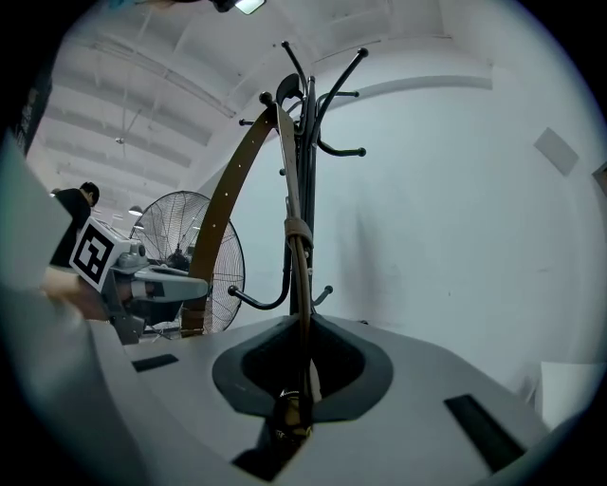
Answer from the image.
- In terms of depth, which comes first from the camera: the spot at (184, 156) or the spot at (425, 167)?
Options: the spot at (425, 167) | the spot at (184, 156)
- the spot at (425, 167)
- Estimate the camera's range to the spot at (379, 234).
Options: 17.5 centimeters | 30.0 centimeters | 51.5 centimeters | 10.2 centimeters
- 51.5 centimeters
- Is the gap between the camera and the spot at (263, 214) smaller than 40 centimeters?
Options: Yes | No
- No
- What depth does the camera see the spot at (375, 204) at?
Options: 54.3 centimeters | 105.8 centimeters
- 54.3 centimeters
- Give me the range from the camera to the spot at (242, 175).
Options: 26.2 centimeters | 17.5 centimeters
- 17.5 centimeters
